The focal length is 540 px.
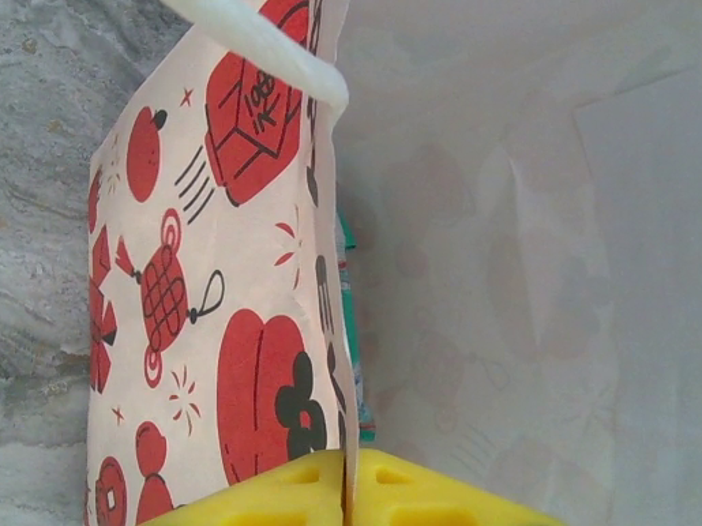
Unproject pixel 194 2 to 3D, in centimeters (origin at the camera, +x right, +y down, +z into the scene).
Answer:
(-2.3, -3.9, 8.0)

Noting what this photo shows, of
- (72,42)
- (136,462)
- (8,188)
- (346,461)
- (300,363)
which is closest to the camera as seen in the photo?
(346,461)

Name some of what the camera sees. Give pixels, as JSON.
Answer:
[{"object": "white cord handle", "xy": [233, 30]}]

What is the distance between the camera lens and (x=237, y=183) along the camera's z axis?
0.479 ft

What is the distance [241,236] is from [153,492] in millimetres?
105

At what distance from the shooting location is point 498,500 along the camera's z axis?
69 millimetres

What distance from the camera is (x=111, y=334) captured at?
23.2 cm

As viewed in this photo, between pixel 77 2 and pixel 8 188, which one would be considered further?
pixel 77 2

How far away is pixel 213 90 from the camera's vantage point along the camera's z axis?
16.2 cm

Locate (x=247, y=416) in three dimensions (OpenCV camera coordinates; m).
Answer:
(-0.026, 0.039, 0.135)

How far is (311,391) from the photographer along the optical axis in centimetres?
11.2

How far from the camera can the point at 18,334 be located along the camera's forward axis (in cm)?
27.0

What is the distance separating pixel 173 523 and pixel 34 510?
26.1 cm

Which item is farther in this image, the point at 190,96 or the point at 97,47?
the point at 97,47

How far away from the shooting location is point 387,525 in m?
0.065

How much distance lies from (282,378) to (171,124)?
110mm

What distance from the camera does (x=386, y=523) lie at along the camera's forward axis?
2.55 inches

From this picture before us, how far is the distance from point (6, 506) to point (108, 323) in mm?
115
